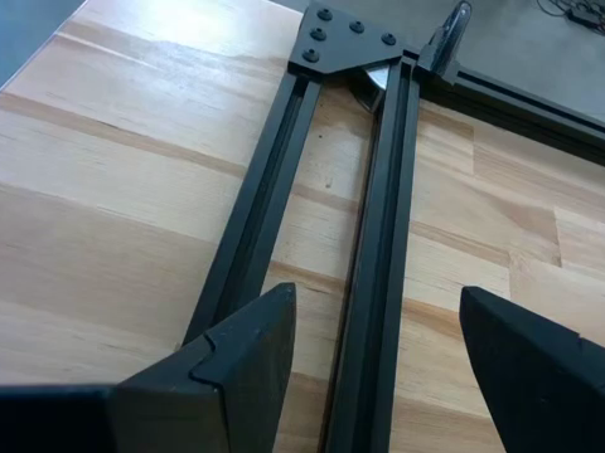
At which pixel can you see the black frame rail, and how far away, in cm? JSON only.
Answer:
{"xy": [369, 189], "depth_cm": 18.1}

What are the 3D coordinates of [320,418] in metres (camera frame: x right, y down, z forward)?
(0.007, 0.068, 0.143)

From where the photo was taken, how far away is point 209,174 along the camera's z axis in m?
0.18

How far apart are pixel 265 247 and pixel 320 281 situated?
0.102ft

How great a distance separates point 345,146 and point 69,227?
123 mm

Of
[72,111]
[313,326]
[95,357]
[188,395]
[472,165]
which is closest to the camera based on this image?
[188,395]

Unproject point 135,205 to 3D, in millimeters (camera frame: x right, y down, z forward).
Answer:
(-65, -8, 167)

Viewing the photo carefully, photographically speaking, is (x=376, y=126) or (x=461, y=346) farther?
(x=376, y=126)

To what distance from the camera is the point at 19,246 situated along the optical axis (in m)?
0.15

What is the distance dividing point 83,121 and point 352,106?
0.13m

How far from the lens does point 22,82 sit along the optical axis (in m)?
0.18

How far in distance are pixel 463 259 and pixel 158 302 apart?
131 millimetres

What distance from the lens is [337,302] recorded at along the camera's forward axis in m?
0.17

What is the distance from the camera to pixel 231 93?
0.20 meters

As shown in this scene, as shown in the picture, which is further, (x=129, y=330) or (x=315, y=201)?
(x=315, y=201)

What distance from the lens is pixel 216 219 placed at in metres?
0.17

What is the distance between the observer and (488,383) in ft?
0.28

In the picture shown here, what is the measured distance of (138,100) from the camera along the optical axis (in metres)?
0.19
